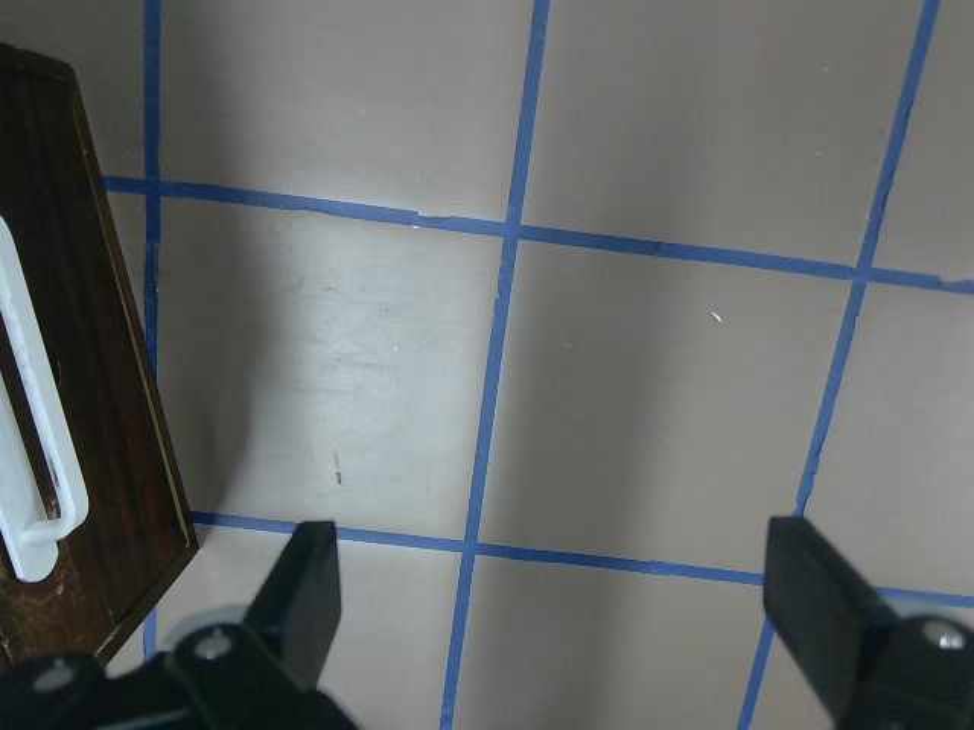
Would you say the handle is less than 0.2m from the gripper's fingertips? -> No
